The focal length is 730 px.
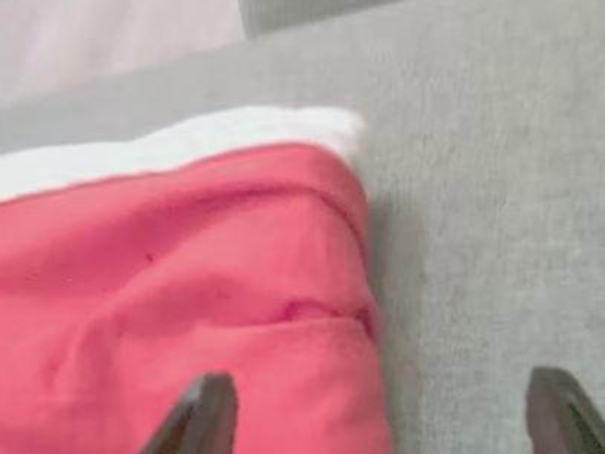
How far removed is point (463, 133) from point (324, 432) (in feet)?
0.351

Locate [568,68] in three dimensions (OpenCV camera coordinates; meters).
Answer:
(0.076, -0.045, 0.210)

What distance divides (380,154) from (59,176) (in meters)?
0.089

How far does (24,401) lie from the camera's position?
171 mm

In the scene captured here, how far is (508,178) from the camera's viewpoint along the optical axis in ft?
0.626

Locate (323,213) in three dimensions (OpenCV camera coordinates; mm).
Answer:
(5, -3, 165)

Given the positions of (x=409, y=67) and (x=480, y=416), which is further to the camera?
(x=409, y=67)

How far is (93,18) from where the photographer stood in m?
1.270

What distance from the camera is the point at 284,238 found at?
0.529 feet

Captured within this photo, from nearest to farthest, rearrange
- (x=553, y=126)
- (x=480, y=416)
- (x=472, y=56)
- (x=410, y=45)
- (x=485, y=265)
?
(x=480, y=416)
(x=485, y=265)
(x=553, y=126)
(x=472, y=56)
(x=410, y=45)

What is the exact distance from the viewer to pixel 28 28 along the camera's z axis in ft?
4.454

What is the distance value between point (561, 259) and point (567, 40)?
84mm

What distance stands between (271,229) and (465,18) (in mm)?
130

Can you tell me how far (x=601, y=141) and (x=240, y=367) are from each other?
109mm

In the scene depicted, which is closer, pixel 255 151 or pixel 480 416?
pixel 480 416

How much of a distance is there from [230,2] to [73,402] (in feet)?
3.303

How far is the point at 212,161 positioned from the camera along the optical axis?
17.8 cm

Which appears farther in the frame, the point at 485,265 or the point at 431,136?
the point at 431,136

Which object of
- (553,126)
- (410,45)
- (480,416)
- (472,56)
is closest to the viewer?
(480,416)

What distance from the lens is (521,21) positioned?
0.780ft

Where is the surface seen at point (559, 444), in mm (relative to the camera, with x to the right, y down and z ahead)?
(32, 27, 85)

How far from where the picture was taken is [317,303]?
0.503 feet

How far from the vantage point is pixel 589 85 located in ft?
0.661
